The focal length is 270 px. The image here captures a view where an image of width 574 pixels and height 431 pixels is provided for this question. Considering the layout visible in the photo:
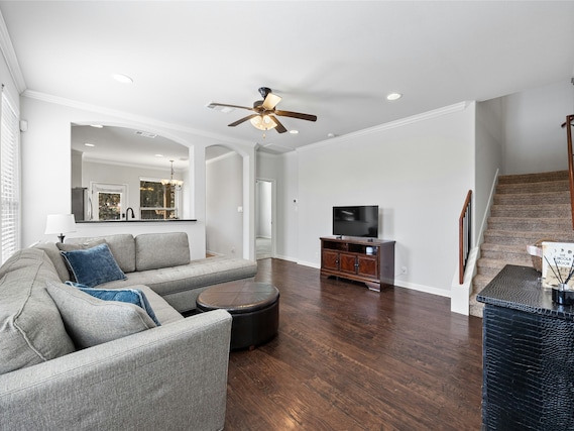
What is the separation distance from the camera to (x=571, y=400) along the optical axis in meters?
0.92

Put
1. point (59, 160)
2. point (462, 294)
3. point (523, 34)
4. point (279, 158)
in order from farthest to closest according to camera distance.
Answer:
1. point (279, 158)
2. point (59, 160)
3. point (462, 294)
4. point (523, 34)

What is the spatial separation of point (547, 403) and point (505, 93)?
3.66 metres

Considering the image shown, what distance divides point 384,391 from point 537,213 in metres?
3.78

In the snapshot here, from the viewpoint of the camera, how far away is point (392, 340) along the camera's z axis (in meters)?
2.55

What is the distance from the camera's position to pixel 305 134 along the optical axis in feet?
17.1

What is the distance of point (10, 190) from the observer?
10.1 ft

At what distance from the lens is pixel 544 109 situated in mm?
4882

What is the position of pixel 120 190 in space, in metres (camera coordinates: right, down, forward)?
(-4.95, -0.75, 8.44)

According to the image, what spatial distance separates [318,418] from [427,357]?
1168 mm

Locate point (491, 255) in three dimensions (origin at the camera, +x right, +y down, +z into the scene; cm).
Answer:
(278, 55, 358)

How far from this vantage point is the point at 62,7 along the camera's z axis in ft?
6.81

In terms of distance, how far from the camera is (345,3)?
192cm

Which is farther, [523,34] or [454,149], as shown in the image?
[454,149]

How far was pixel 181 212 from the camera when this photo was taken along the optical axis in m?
9.76

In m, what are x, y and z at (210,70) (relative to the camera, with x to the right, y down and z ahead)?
(-0.79, -1.51, 2.89)

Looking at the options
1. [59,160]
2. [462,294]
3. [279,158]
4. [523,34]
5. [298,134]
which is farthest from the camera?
[279,158]

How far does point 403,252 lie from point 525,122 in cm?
368

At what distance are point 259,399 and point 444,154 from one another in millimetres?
3866

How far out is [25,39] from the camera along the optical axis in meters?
2.47

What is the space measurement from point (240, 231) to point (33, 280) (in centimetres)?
501

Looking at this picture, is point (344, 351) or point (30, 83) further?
point (30, 83)
